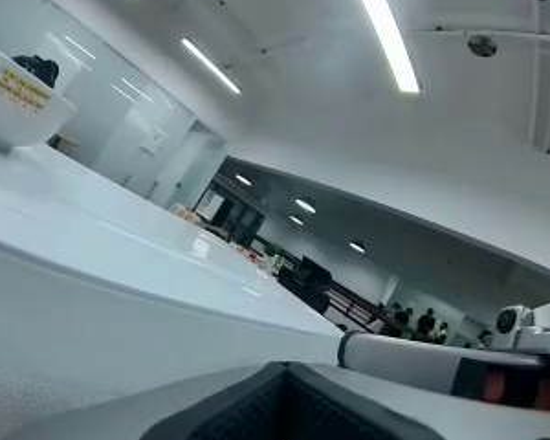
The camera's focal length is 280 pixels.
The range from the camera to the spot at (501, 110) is 243 centimeters.
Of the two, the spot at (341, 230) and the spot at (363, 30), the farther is the spot at (341, 230).
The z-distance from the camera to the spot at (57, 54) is 338 centimeters.
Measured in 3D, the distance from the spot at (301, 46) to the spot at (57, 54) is 385 centimeters.
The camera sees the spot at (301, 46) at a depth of 373 centimeters.
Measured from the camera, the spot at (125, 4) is 376 centimeters away.
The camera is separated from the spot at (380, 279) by 440 centimeters.
